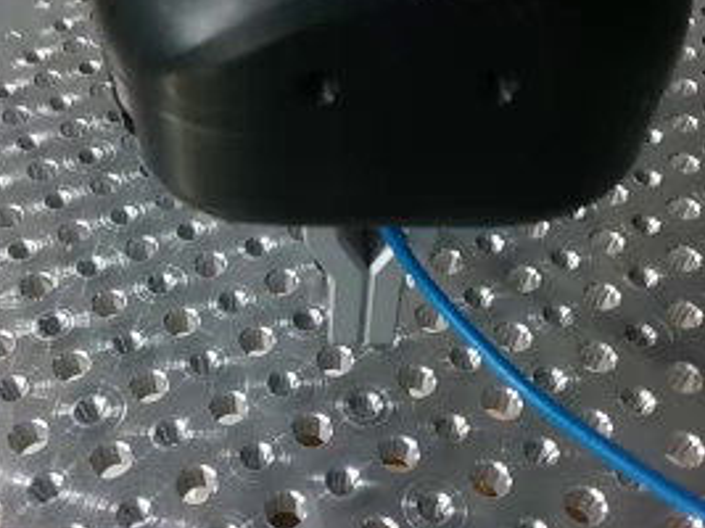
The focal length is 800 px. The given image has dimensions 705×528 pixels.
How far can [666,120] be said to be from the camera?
10.27 inches

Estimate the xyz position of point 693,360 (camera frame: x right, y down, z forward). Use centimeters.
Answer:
(8.3, 2.4, 20.1)

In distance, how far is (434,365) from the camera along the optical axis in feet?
0.640

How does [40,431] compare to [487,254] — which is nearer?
[40,431]

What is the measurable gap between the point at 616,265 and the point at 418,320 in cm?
5.8

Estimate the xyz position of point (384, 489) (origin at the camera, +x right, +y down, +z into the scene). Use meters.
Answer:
(0.007, 0.049, 0.174)

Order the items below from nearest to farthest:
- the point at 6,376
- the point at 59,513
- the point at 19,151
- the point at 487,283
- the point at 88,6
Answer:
the point at 59,513 → the point at 6,376 → the point at 487,283 → the point at 19,151 → the point at 88,6

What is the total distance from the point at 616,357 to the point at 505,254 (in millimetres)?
40

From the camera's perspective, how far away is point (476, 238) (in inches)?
8.80

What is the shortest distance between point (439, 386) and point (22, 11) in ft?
0.678

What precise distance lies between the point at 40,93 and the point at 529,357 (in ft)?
0.569

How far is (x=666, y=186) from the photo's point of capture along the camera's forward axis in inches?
9.50

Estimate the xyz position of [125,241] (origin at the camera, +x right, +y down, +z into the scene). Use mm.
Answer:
(-62, -6, 217)

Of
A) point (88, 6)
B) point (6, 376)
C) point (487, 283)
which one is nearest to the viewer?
point (6, 376)

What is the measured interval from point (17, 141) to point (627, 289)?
181 millimetres

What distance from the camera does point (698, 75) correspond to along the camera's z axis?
0.912 feet

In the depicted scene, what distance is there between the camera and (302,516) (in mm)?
169

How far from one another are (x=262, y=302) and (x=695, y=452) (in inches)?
4.21

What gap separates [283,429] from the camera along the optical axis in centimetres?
18.2

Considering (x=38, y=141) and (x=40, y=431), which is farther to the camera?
(x=38, y=141)

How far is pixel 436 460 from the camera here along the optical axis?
179 millimetres

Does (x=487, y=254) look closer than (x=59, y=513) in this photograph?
No

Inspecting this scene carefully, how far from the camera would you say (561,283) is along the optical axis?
0.214 meters
